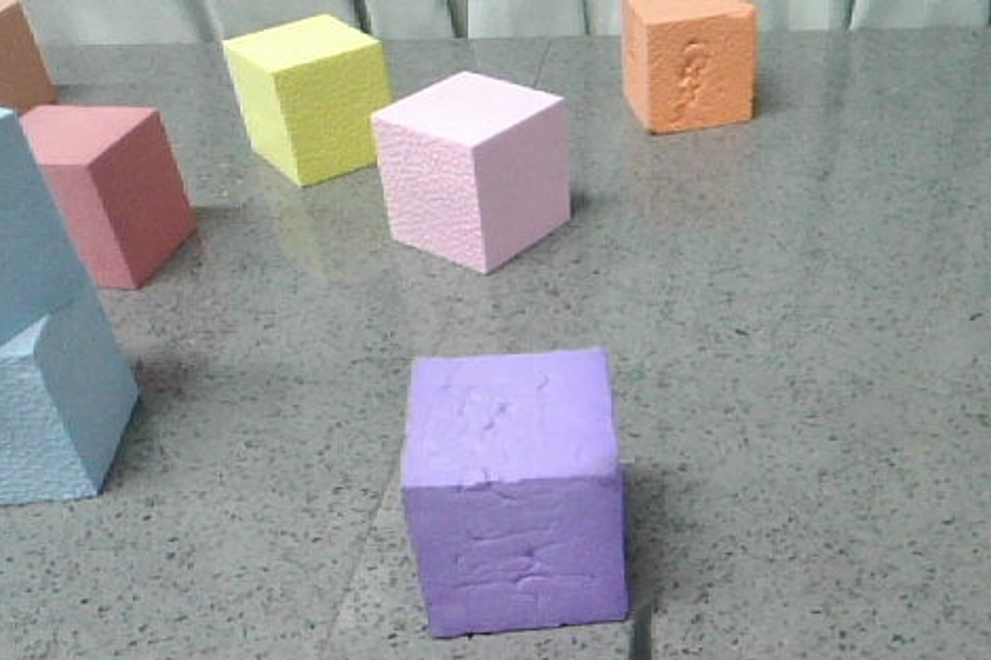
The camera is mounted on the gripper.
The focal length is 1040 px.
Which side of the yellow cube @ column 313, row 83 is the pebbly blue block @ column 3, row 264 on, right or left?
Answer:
Left
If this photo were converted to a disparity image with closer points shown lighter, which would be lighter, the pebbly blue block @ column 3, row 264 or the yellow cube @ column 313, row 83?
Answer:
The pebbly blue block
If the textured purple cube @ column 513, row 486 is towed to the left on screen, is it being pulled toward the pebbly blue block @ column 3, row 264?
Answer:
Yes
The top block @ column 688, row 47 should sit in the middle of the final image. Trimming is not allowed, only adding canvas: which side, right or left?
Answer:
Right
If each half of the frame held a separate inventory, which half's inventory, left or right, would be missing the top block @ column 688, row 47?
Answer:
Left
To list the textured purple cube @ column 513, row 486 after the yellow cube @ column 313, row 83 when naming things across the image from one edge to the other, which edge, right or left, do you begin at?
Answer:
Left
